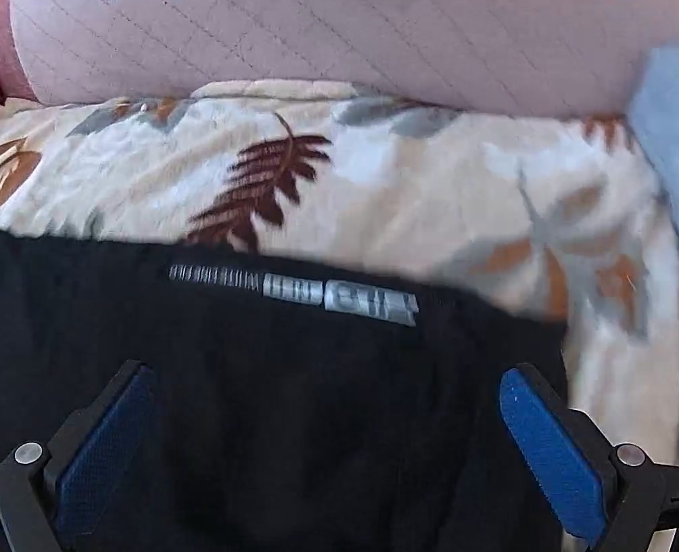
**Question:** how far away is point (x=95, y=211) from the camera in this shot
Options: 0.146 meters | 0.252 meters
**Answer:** 0.252 meters

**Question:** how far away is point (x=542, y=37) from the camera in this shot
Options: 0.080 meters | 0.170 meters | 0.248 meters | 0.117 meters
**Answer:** 0.248 meters

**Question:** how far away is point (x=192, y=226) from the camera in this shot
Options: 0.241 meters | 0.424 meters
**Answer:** 0.241 meters

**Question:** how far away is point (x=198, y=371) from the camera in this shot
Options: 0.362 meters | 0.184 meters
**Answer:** 0.184 meters

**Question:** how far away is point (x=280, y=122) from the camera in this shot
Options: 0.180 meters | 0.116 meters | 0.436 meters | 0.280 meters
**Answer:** 0.280 meters

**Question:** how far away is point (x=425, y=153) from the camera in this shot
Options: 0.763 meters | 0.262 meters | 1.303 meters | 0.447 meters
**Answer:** 0.262 meters

